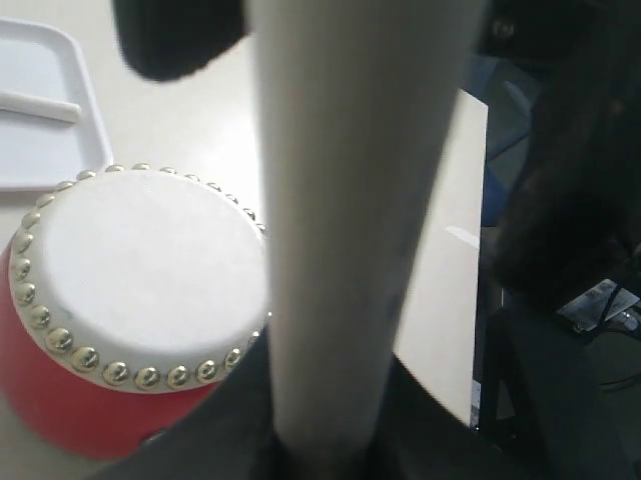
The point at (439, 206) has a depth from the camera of 55.6 centimetres.
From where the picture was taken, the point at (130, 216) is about 22.5 centimetres away.
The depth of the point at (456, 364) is 40.9 centimetres.
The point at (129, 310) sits 19.7 centimetres from the camera.
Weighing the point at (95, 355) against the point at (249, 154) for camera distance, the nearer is the point at (95, 355).
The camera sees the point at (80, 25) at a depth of 47.8 centimetres.
